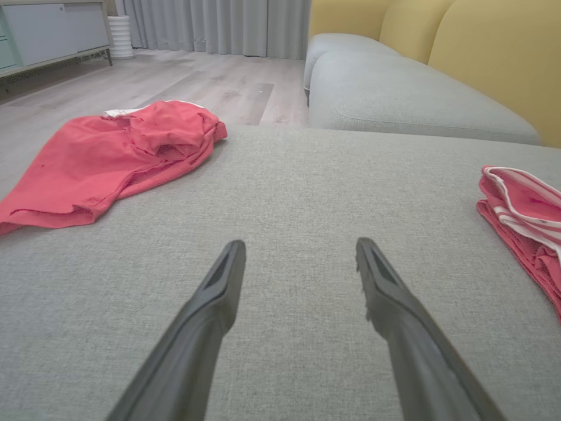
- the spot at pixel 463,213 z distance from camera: 10.7 in
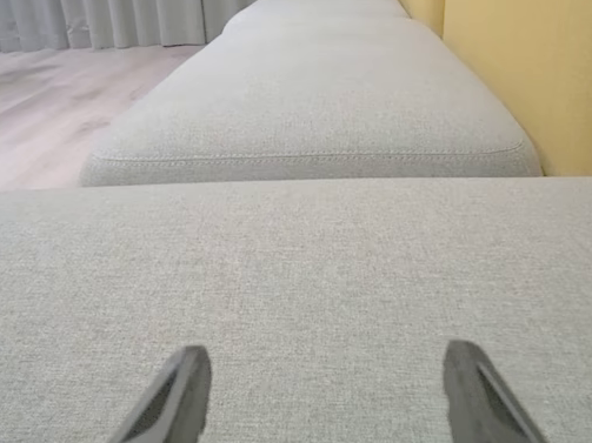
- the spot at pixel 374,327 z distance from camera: 10.5 in
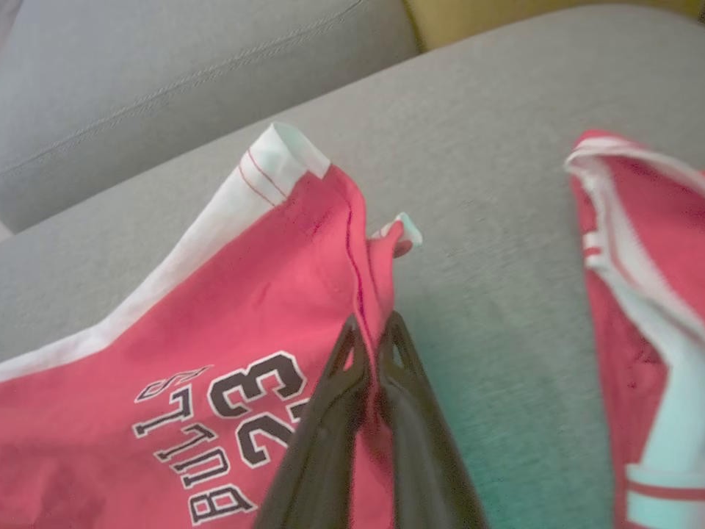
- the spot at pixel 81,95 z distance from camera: 16.1 in
